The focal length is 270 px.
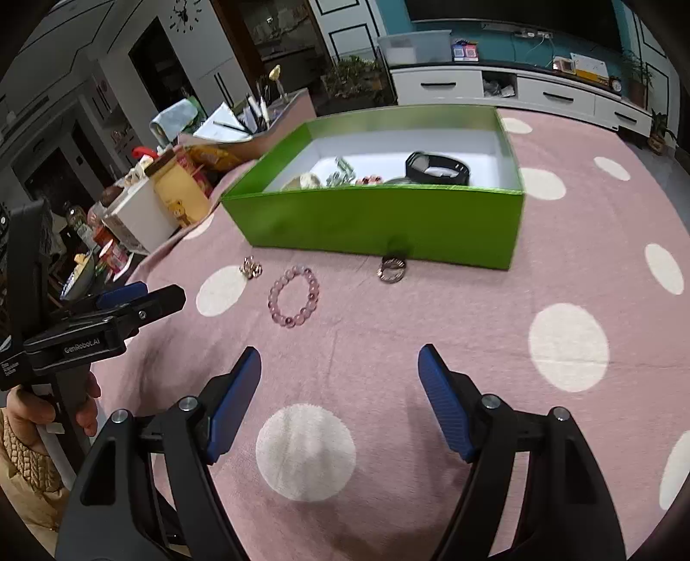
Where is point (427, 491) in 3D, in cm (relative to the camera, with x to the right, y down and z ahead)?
(4.9, 12.1, 11.0)

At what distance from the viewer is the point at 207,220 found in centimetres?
39.8

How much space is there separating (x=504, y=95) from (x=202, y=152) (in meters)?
1.816

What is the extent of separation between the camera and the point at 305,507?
0.394ft

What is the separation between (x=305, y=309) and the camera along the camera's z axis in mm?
220

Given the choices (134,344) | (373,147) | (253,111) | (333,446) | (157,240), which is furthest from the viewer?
(253,111)

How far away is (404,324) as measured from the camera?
186mm

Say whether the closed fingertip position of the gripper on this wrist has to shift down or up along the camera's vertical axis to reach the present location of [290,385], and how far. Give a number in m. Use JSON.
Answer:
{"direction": "down", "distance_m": 0.040}

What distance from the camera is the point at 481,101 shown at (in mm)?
1257

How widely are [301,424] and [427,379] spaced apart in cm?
10.1

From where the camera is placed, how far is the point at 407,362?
0.550 feet

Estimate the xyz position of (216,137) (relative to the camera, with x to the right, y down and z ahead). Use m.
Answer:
(-0.232, -0.265, 0.400)

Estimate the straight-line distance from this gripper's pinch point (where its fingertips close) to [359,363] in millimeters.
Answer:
54

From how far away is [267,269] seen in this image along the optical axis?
0.885ft

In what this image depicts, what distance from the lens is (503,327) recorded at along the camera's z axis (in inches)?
6.25

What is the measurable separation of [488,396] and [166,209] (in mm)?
534

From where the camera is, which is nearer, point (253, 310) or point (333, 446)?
point (333, 446)

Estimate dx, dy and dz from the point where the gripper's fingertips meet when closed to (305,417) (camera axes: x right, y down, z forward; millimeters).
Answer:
(-25, 57, 33)

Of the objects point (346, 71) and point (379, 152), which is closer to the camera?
point (379, 152)

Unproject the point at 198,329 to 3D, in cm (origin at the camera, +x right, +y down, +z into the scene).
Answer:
(-15.0, 5.1, 24.7)

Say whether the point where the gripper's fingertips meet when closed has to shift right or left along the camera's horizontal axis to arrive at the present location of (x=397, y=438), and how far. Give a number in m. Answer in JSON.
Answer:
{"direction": "right", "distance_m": 0.033}

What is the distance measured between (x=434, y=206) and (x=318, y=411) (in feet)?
0.520

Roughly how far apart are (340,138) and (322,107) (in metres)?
1.546

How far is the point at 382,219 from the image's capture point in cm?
19.5

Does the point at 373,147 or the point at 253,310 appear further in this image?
the point at 373,147

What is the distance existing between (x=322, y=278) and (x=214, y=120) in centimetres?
52.0

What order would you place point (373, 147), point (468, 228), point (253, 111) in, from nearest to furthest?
1. point (468, 228)
2. point (373, 147)
3. point (253, 111)
